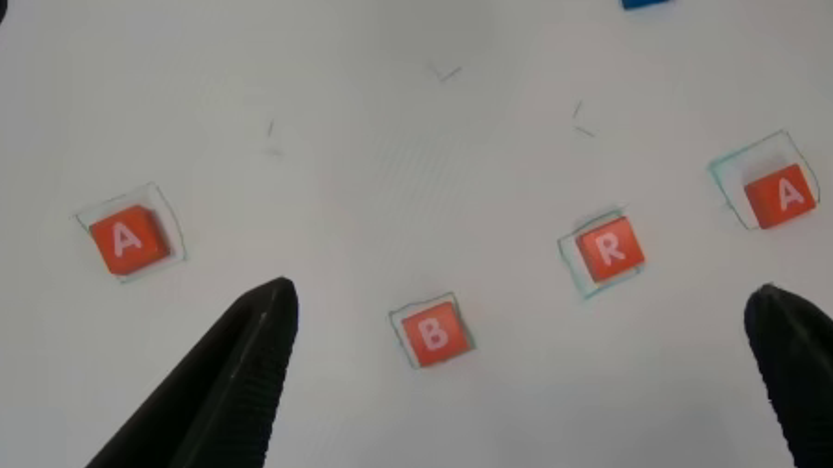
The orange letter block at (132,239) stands 0.016 m high.
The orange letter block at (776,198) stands 0.016 m high.
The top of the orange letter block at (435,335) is 0.015 m above the table.
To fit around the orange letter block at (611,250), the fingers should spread 0.034 m.
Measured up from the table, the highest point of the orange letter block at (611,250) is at 0.016 m.
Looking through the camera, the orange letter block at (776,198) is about 0.354 m away.
